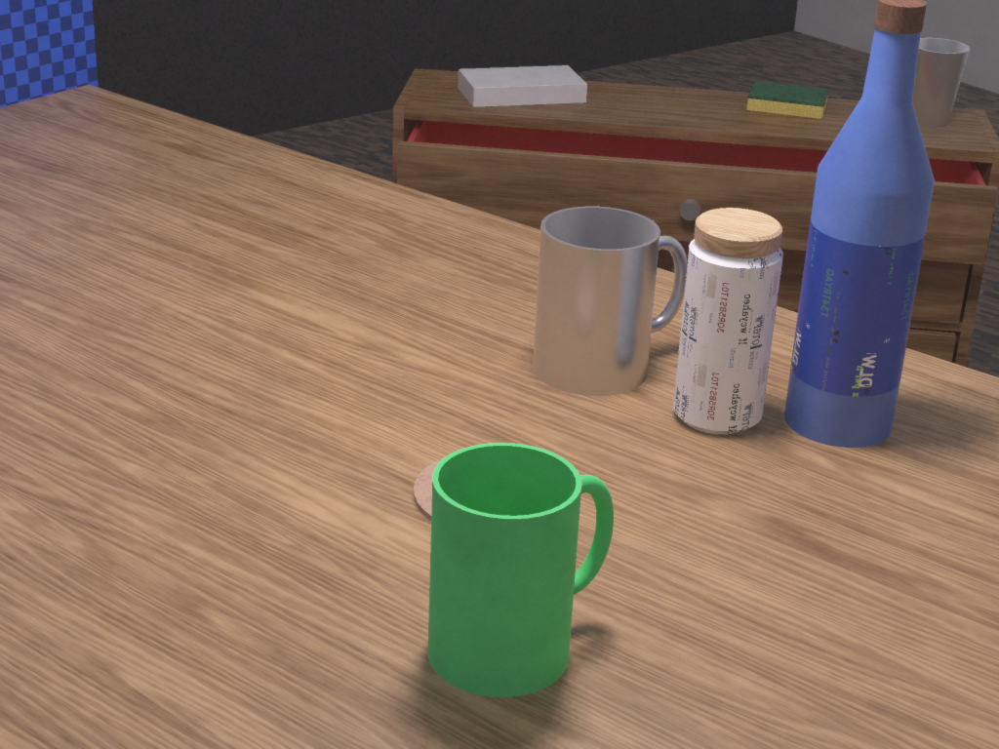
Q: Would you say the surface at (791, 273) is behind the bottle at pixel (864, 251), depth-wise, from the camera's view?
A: Yes.
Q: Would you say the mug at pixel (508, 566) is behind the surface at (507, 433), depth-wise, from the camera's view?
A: No.
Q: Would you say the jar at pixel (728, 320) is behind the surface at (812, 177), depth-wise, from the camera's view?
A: No.
